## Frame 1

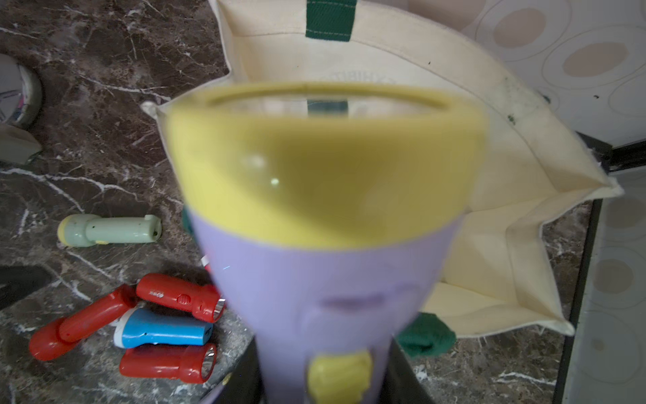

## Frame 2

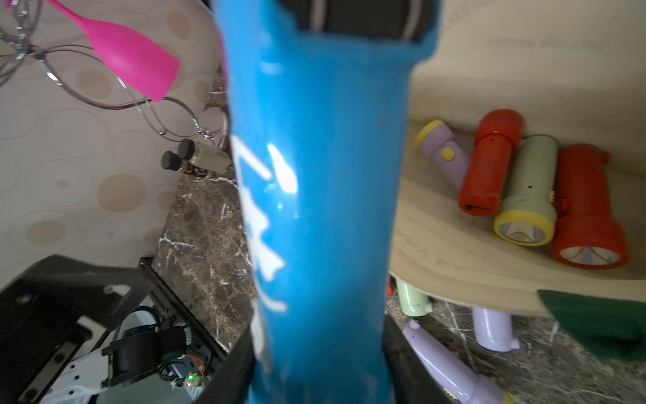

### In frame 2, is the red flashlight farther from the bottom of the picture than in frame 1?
yes

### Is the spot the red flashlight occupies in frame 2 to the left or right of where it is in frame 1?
right

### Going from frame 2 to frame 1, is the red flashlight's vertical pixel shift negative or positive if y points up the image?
negative

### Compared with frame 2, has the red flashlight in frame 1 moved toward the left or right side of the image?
left

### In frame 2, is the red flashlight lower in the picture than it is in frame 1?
no

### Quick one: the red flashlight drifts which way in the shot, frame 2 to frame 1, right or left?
left

